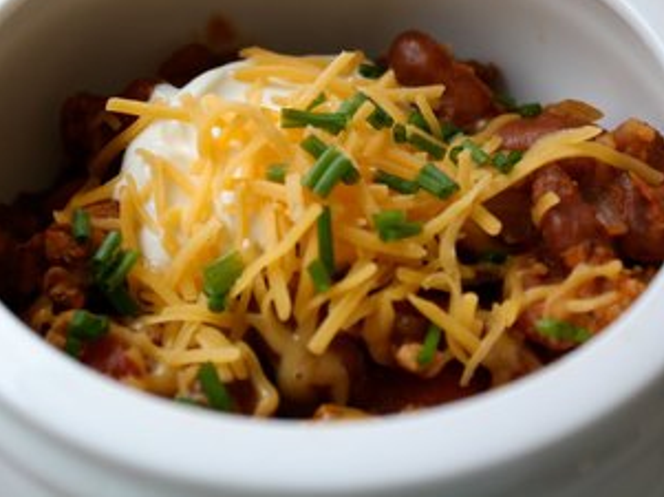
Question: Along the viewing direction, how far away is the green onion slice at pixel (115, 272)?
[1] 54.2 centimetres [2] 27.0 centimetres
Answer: 2

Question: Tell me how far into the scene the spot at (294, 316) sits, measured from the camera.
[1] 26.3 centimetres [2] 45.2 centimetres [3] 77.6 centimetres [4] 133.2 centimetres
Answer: 1

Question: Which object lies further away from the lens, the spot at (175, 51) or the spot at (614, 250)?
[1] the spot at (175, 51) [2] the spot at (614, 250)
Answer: 1

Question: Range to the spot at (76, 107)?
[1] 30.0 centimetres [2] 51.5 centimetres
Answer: 1

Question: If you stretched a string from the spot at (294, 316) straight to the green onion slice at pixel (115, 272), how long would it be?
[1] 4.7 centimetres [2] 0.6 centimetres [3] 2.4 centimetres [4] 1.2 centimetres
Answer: 3

